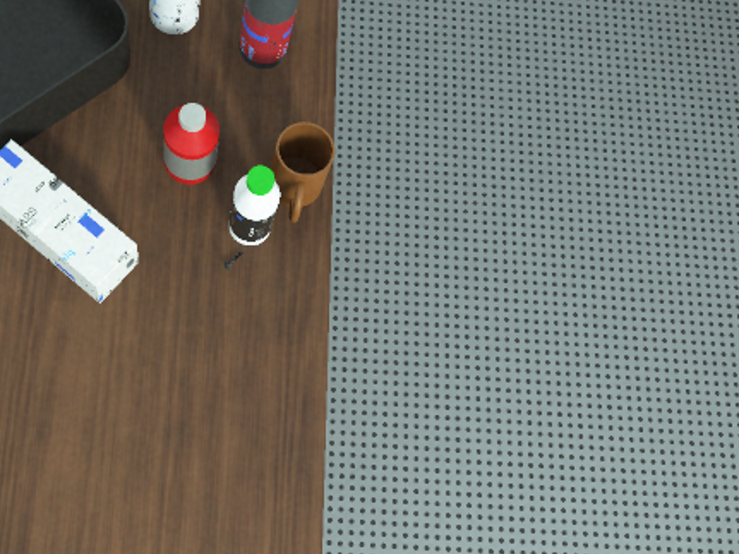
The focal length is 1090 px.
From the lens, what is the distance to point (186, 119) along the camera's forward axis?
3.926 feet

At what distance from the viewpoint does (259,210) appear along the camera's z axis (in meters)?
1.197

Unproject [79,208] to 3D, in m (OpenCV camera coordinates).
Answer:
(-0.328, -0.077, 1.207)

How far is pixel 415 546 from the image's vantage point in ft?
6.096

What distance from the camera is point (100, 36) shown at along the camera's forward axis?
134.5 centimetres

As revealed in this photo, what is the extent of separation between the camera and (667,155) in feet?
7.063

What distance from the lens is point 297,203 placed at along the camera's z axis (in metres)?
1.245

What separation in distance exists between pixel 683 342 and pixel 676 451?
0.660 feet

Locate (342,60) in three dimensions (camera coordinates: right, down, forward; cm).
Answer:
(-5.3, -41.6, 208.6)

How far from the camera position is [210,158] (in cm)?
126.3

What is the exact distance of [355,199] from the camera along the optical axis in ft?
6.599

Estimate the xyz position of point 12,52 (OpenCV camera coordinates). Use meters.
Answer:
(-0.445, -0.280, 1.318)

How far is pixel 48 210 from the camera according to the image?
47.25 inches
